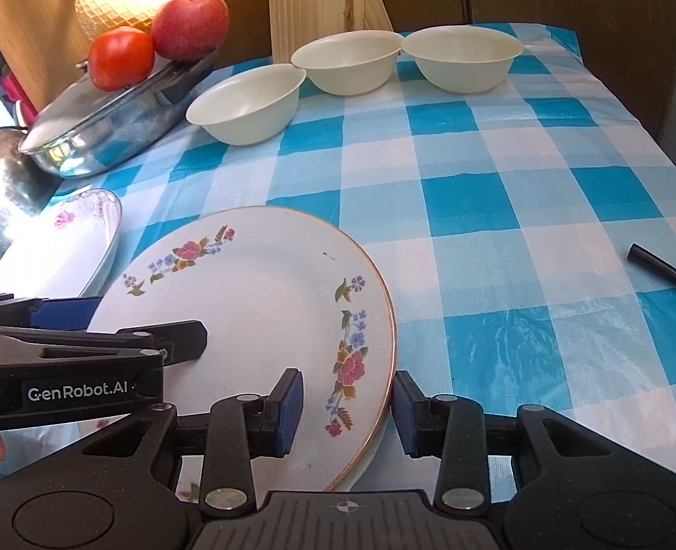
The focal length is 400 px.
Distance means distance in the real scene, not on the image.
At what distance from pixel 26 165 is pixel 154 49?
0.249 metres

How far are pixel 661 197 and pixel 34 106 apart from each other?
3.060ft

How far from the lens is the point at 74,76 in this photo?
517 millimetres

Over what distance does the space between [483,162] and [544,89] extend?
0.148 metres

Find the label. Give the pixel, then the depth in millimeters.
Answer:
[77, 390], 100 millimeters

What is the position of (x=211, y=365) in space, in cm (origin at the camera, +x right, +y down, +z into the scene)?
(-5.8, 4.1, 17.4)

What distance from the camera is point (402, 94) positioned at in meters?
0.354

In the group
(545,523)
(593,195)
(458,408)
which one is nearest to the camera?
(545,523)

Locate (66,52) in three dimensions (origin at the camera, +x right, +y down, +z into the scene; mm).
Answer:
(-456, -375, 479)

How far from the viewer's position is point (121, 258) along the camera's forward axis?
0.291 m

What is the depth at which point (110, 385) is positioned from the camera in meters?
0.112

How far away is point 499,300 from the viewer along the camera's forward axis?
0.195 m

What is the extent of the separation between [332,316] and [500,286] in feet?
0.315

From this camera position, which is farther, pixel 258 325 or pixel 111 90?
pixel 111 90

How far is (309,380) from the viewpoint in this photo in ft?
0.508

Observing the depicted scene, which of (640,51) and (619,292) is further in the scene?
(640,51)

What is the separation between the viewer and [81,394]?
10.1 cm

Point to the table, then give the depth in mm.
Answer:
(509, 204), 236 mm

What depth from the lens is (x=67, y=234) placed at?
1.036 ft
